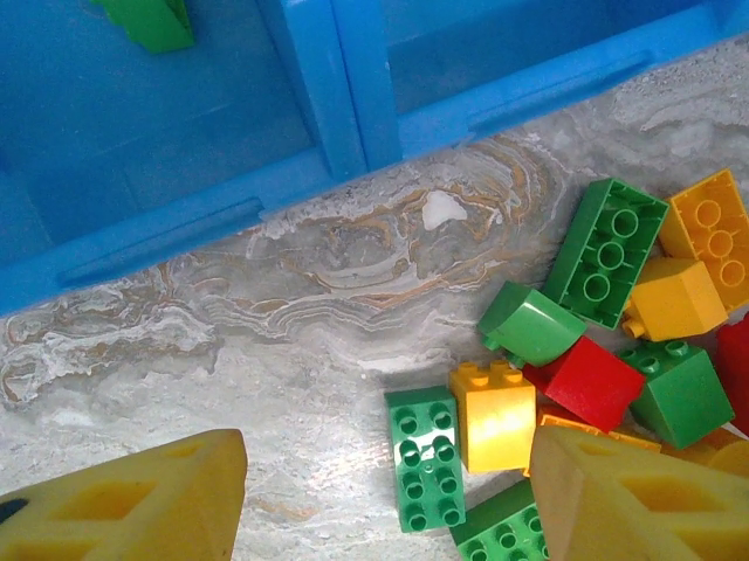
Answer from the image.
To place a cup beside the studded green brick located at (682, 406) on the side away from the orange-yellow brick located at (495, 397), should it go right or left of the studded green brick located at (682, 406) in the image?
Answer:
right
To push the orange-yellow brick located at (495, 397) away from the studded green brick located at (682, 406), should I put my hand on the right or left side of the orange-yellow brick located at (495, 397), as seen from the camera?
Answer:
right
